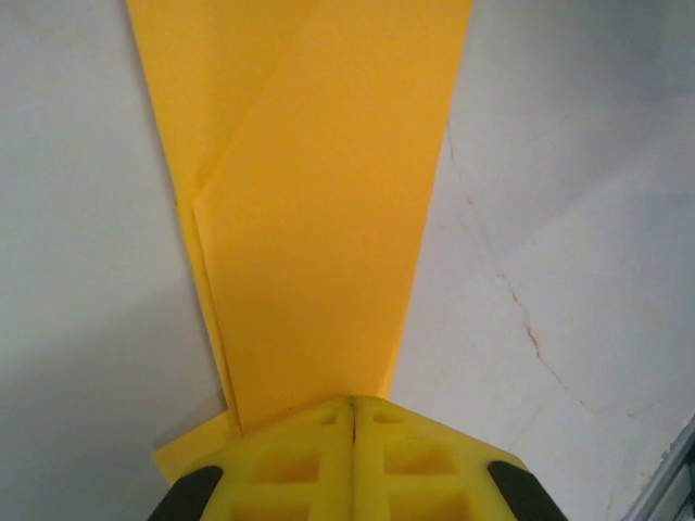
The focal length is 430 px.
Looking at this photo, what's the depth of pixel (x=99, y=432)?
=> Close to 7.0 centimetres.
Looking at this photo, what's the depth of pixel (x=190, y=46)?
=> Close to 6.6 centimetres.
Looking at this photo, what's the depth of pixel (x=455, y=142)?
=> Close to 10.4 centimetres.
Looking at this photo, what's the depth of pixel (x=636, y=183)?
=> Close to 15.4 centimetres.
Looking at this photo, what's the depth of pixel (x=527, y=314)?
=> Close to 12.9 centimetres.
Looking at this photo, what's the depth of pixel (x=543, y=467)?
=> Close to 14.7 centimetres.
